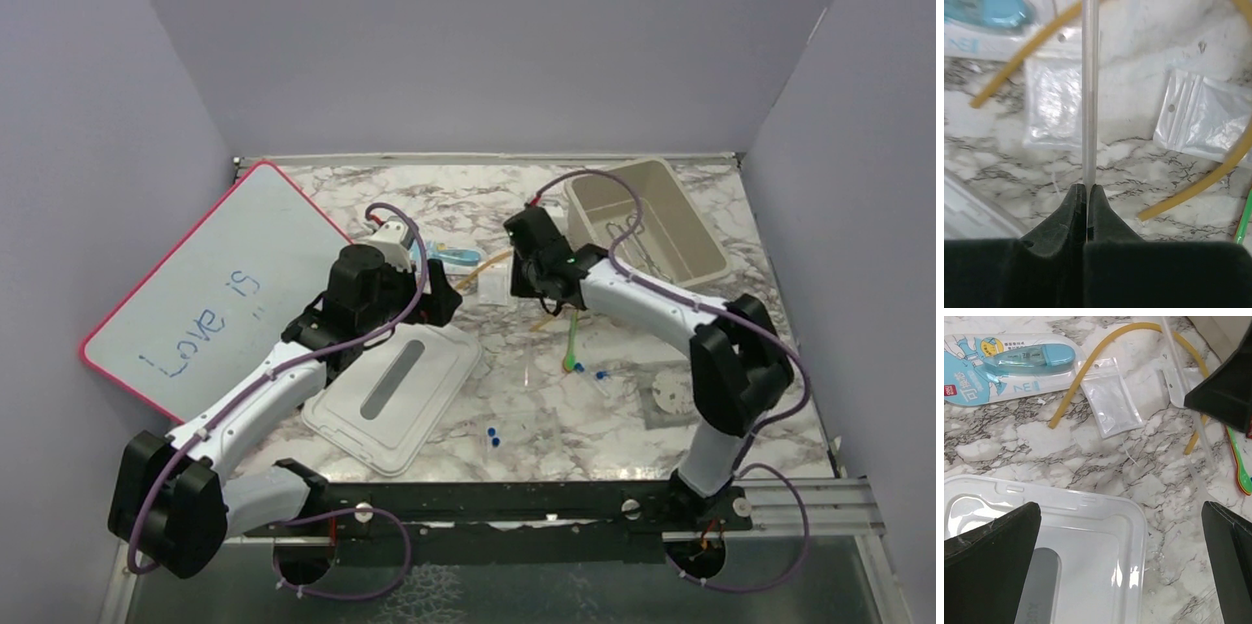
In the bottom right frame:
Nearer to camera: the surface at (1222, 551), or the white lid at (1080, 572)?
The surface at (1222, 551) is nearer the lens.
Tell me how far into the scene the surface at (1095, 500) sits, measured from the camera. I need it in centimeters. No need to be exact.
Maybe 30 centimeters.
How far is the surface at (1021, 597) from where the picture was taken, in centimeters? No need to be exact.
That's 26 centimeters.
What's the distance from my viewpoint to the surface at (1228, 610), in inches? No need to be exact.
The camera is 4 inches from the surface at (1228, 610).
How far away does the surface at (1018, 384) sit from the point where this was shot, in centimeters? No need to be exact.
32 centimeters.
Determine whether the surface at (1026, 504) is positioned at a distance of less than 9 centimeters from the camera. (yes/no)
no
